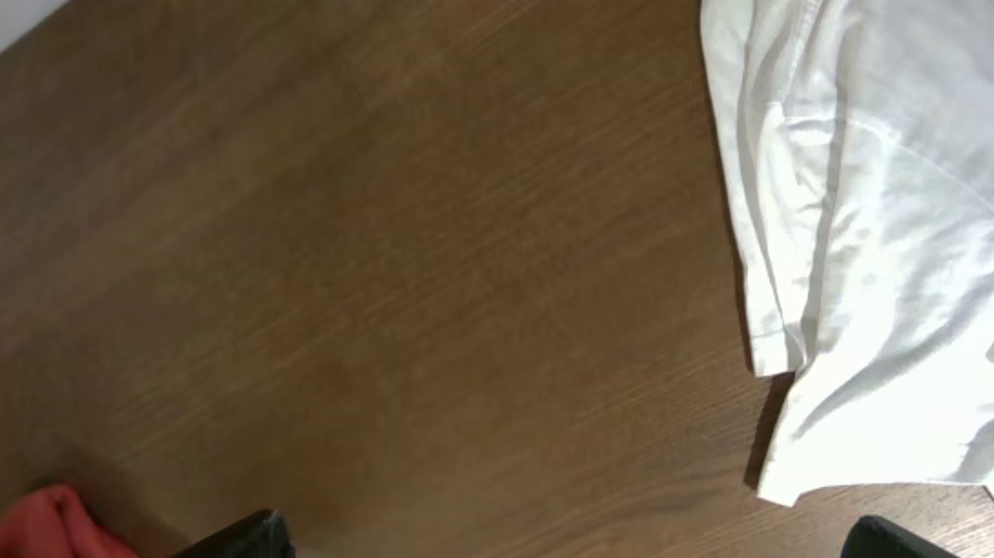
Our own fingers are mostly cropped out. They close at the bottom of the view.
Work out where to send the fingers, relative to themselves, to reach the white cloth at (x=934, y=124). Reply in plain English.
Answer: From the current fingertip position, the white cloth at (x=934, y=124) is reached by moving 176 mm right, 42 mm up and 228 mm forward.
